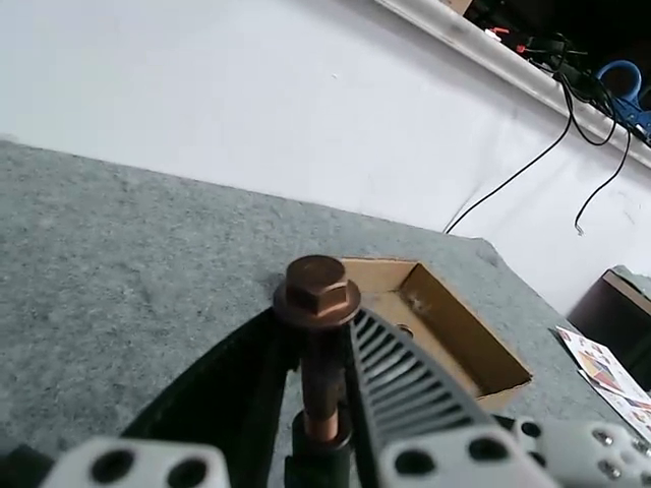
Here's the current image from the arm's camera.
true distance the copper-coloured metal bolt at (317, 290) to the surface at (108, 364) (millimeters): 185
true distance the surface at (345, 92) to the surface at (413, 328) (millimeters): 286
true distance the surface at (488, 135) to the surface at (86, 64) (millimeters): 546
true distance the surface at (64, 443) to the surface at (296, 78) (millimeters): 406
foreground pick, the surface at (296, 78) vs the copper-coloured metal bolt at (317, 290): copper-coloured metal bolt at (317, 290)
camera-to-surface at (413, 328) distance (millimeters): 425
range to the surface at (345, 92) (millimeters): 536
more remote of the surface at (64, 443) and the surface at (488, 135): surface at (488, 135)
